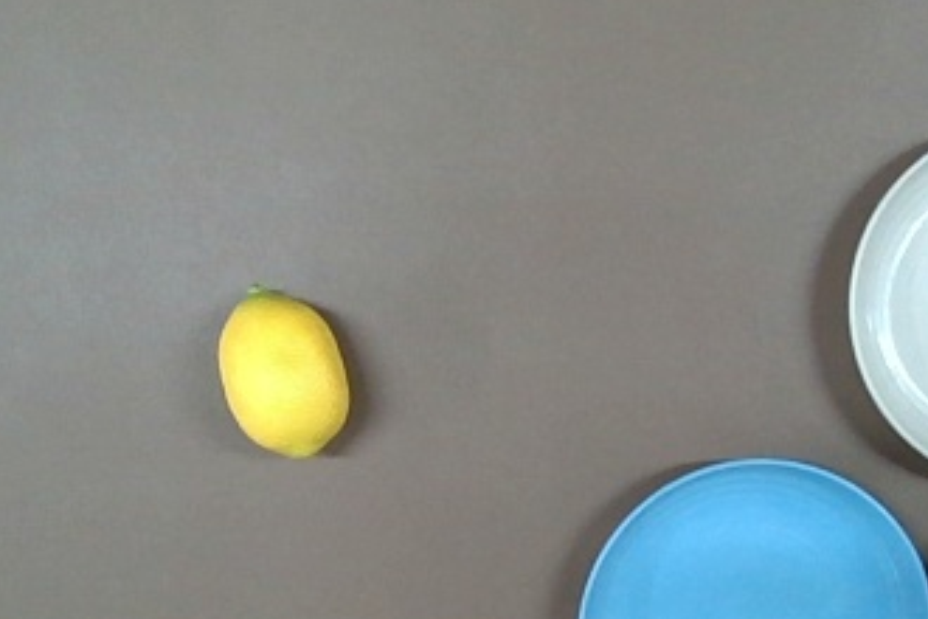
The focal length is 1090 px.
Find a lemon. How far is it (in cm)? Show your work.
Location: (282, 375)
Opposite edges: (257, 285), (306, 455)
Span in the image = √((306 − 257)² + (455 − 285)²) = 177 px
Physical span ≈ 9.1 cm
Depth = focal length × physical span ÷ span in the image = 1090 × 9.1 ÷ 177 = 56.0 cm
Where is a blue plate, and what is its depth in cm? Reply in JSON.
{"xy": [757, 614], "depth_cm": 61.0}
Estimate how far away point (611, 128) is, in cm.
60.0
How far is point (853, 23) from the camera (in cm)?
59.9
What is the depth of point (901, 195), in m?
0.58
